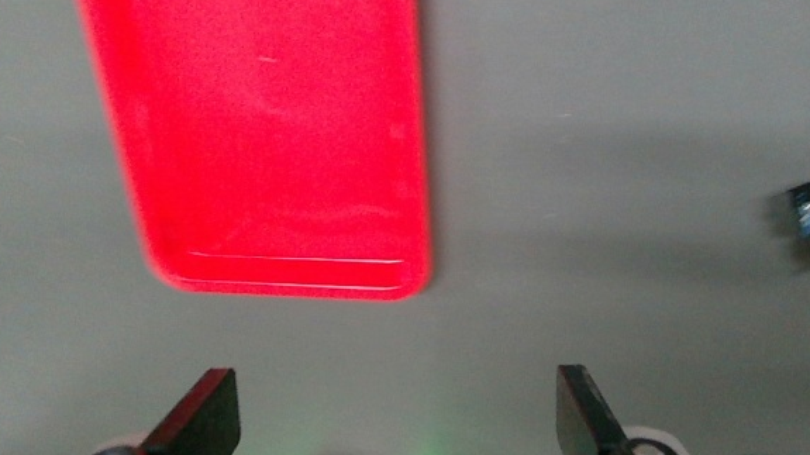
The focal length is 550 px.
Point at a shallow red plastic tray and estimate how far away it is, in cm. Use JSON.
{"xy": [250, 7], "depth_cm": 43.5}
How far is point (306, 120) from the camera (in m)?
0.463
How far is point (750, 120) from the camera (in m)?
0.411
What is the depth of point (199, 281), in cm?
51.1
